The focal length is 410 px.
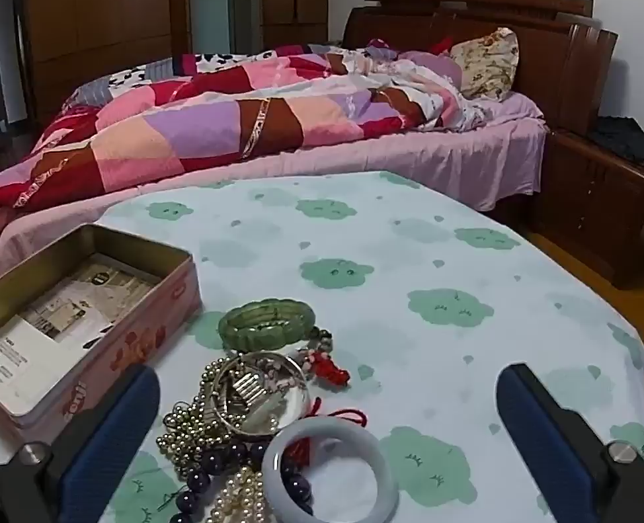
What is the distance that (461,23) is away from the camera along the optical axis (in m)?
1.763

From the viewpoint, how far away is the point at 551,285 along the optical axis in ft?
1.076

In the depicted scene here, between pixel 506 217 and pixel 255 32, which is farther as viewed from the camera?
pixel 255 32

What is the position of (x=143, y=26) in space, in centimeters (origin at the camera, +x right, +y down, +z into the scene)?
(-142.8, -186.7, 260.9)

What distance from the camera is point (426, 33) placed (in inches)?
78.11

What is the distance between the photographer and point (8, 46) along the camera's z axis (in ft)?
9.856

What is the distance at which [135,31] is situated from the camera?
260.1 cm

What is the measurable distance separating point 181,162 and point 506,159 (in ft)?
3.644

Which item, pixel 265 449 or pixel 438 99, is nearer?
pixel 265 449

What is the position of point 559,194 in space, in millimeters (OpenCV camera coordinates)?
(945, -261, 1403)

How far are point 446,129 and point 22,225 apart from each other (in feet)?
4.279

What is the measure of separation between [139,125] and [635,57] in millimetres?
1879

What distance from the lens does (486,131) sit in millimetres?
1325

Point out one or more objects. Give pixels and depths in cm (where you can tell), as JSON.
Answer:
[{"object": "silver bangle", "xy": [264, 396]}, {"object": "pearl strand", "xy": [238, 515]}, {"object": "green bracelet", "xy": [268, 323]}, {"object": "bed", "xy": [271, 131], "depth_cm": 104.3}, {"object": "pale bangle", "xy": [337, 482]}, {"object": "red knotted cord", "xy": [330, 373]}]

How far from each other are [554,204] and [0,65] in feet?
17.005

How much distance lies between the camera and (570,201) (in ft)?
4.457

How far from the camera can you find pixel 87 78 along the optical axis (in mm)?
2597

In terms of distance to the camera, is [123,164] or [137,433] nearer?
[137,433]
